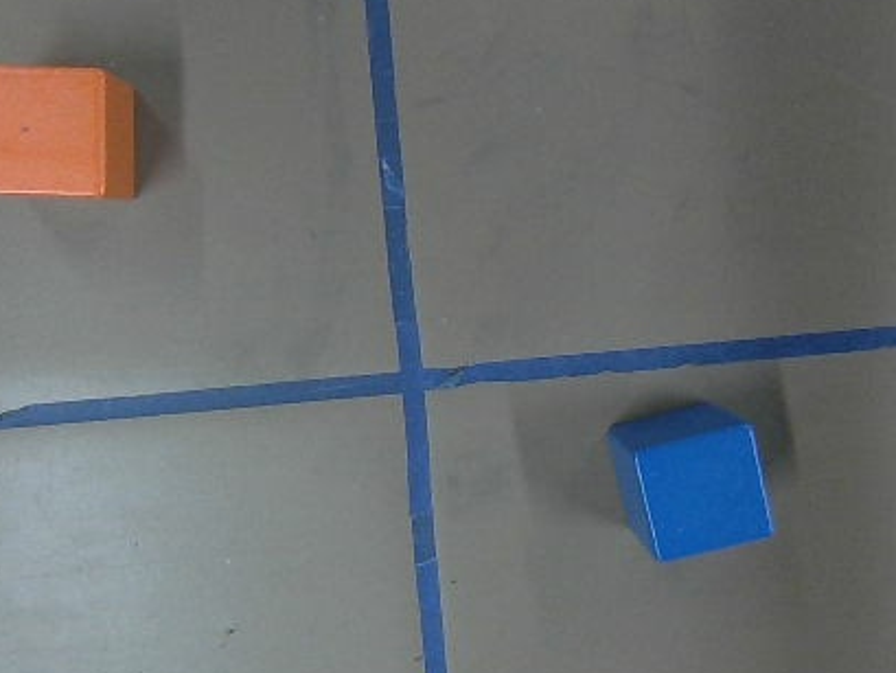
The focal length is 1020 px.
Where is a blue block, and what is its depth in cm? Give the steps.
Position in the image: (688, 470)
Opposite edges: (674, 410), (709, 550)
Size in the image = sqrt((709 - 674)**2 + (550 - 410)**2) = 144 px
Actual size ~ 6.3 cm
Depth = focal length * actual size / size in the image = 1020 * 6.3 / 144 = 44.6 cm
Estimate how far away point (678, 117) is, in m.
0.43
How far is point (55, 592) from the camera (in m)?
0.47
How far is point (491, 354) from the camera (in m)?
0.45
